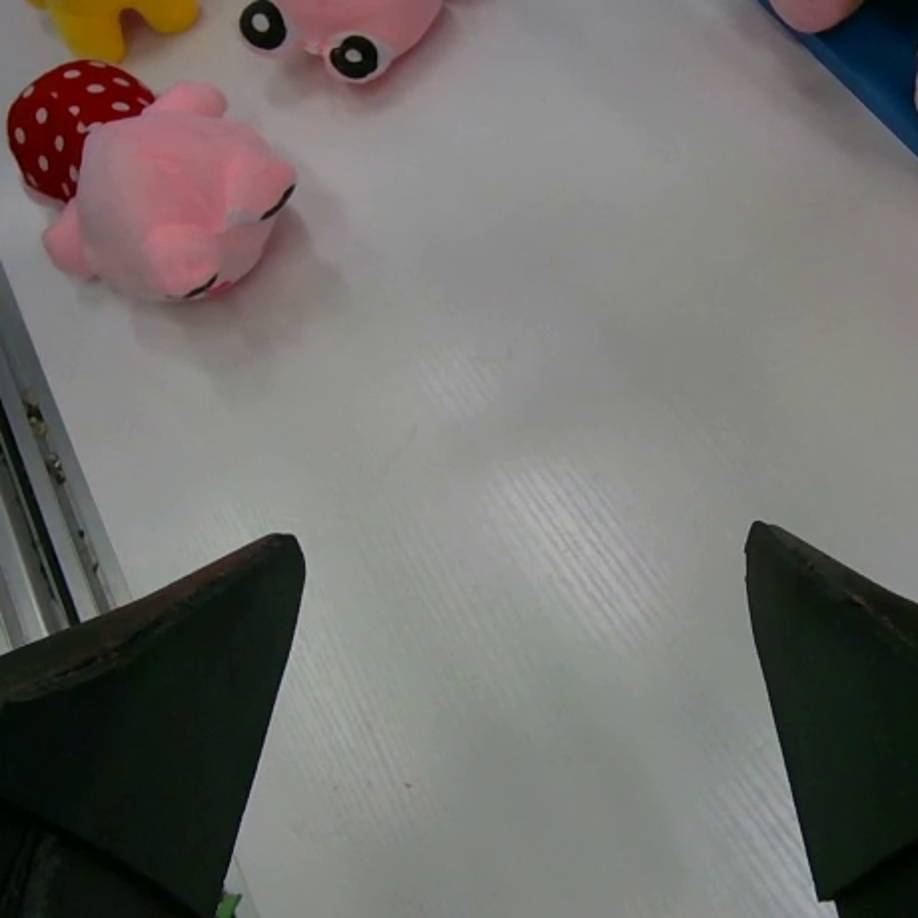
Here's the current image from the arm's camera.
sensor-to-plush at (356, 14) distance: 0.461 m
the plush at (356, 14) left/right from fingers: Left 0.107 m
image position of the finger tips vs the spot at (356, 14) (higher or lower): Lower
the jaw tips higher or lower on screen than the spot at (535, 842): Higher
